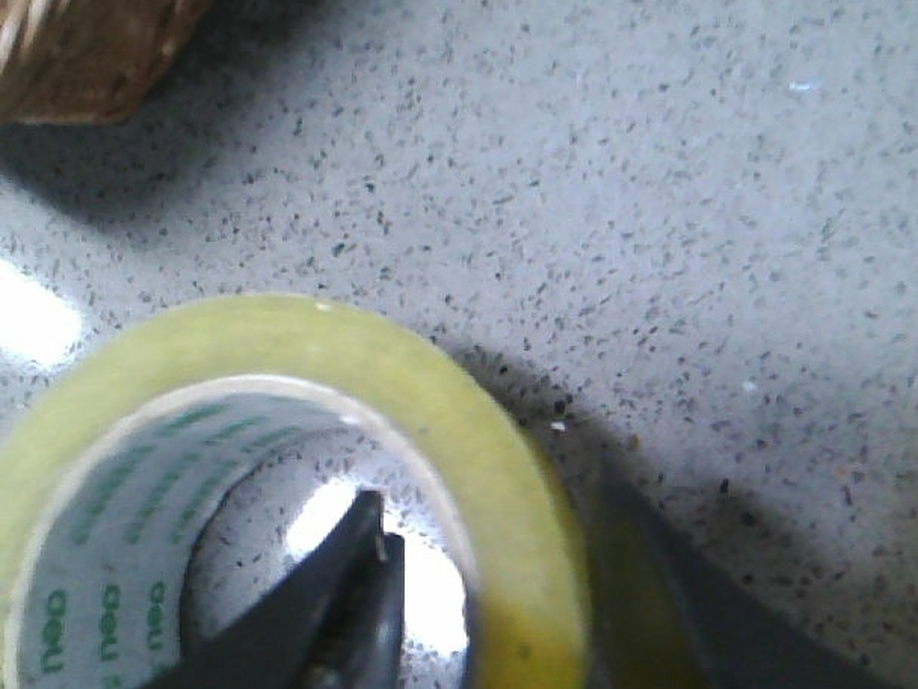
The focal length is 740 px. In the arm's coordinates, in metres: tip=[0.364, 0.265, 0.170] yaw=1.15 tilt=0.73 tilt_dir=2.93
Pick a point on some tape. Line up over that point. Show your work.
Tape: pixel (521, 491)
Spot straight below the gripper: (497, 540)
Error right in the image ~ 0.005 m
Error up in the image ~ 0.007 m
Image right, in the arm's axes = (cos(yaw), sin(yaw)) = (cos(1.15), sin(1.15)) = (0.408, 0.913)
Image up, in the arm's axes = (-sin(yaw), cos(yaw)) = (-0.913, 0.408)
Move = error right * image right + error up * image up = 0.005 * (0.408, 0.913) + 0.007 * (-0.913, 0.408) = (-0.004, 0.007) m
New position = tip + move = (0.364, 0.265) + (-0.004, 0.007) = (0.360, 0.272) m
Length of the move = sqrt((-0.004)**2 + 0.007**2) = 0.008 m
Lined up before the move (within 0.02 m)? 0.008 < 0.02, so yes
